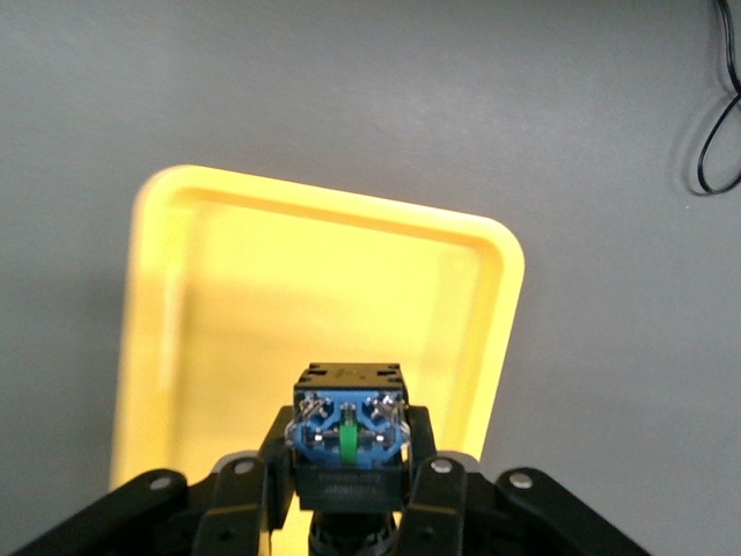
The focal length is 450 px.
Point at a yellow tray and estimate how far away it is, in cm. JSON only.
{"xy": [261, 277], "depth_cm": 33.1}
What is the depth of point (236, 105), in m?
0.312
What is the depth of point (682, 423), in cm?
36.5
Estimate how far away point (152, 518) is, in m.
0.101
